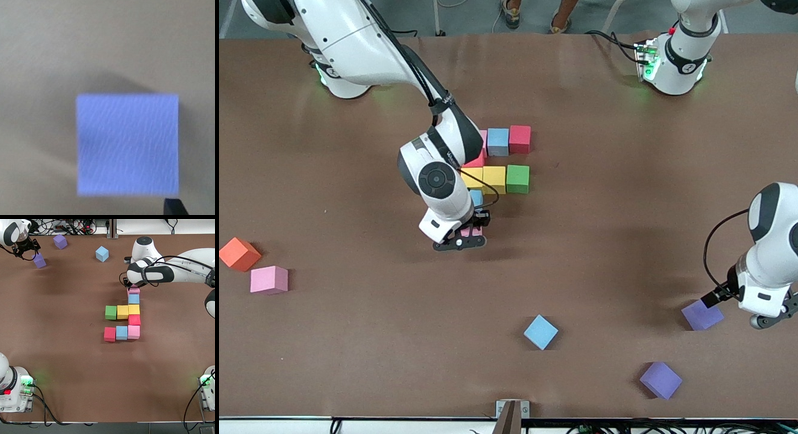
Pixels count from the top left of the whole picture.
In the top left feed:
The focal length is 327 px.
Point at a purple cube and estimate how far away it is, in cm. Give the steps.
Location: (128, 144)
Opposite edges: (77, 145), (178, 145)
Span in the image = 178 − 77 = 101 px
Physical span ≈ 6.0 cm
Distance = focal length × physical span ÷ span in the image = 327 × 6.0 ÷ 101 = 19.4 cm
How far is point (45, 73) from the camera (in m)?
0.254
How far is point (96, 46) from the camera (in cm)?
25.2
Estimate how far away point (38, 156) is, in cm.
25.6
